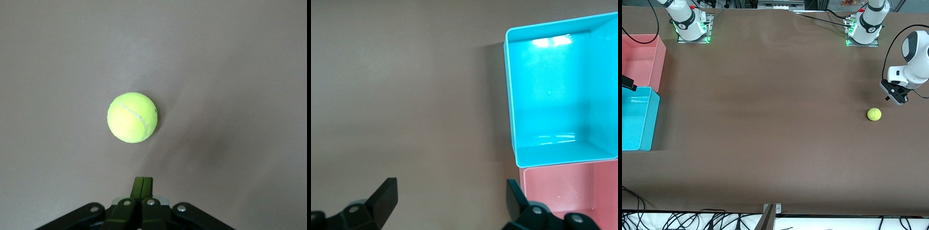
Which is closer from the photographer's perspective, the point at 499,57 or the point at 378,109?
the point at 499,57

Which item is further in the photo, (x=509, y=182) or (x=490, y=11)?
(x=490, y=11)

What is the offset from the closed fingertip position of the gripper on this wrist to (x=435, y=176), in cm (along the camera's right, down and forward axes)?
(-8.0, 12.6, 40.6)

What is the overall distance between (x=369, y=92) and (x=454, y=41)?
0.276 m

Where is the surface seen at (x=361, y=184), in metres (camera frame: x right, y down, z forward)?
(-0.334, 0.220, 0.587)

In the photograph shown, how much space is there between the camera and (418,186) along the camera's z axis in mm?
580

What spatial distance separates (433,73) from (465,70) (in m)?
0.088

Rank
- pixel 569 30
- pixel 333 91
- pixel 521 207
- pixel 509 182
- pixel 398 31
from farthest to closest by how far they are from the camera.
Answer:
pixel 333 91 > pixel 398 31 > pixel 569 30 > pixel 509 182 > pixel 521 207

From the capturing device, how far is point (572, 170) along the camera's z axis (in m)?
0.546

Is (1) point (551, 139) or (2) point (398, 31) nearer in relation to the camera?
(2) point (398, 31)

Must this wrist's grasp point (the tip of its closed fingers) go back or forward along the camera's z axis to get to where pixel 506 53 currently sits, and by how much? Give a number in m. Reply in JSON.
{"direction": "forward", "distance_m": 0.250}

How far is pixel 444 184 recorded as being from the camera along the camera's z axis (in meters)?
0.575

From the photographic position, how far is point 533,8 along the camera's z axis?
18.05 inches

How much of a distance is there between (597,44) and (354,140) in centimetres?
70.9

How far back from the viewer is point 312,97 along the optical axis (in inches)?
20.95

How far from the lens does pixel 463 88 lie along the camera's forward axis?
0.509 metres

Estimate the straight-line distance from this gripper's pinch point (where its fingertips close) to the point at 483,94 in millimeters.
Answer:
371

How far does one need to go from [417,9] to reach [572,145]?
55.1 cm

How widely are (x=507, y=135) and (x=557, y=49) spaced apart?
0.264 m

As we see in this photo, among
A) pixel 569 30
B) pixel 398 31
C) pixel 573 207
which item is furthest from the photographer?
pixel 573 207

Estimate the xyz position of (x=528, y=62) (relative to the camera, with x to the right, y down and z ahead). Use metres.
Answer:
(0.166, -0.141, 0.489)

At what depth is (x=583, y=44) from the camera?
473 millimetres

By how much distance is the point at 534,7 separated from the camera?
45.8 centimetres

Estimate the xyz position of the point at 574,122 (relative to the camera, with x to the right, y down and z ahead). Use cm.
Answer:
(30.5, 1.9, 51.8)

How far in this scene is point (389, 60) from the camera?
50.1cm

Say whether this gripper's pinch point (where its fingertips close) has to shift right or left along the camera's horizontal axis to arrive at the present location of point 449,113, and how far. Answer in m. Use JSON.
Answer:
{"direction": "left", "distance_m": 0.034}

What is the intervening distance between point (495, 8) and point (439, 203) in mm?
586
